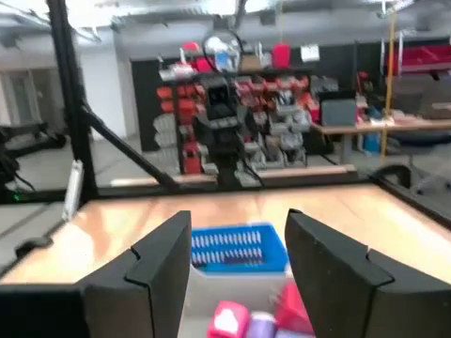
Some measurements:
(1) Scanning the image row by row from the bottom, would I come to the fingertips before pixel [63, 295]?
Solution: No.
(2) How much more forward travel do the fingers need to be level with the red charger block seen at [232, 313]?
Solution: It's 0.137 metres.
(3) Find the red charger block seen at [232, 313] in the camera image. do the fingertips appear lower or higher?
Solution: The fingertips are higher in the camera image.
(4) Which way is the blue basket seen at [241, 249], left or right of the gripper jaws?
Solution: That's right.
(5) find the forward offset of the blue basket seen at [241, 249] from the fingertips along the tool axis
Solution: 0.276 metres along the approach axis.
